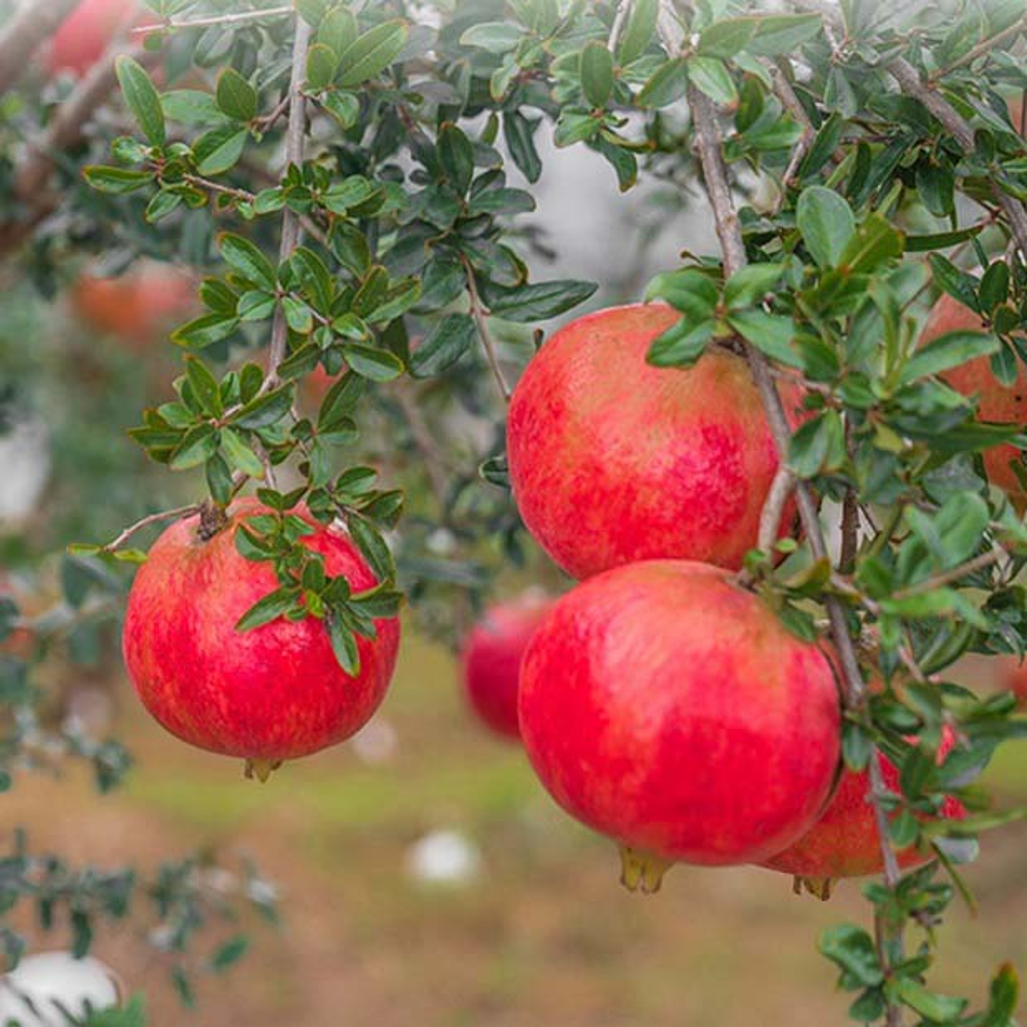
- viewer distance to the ripe pomegranate seen at (679, 716): 63.6 centimetres.
- viewer distance to the fruit cluster: 64.2 centimetres.
- viewer distance to the thin twig seen at (292, 161): 73.9 centimetres.
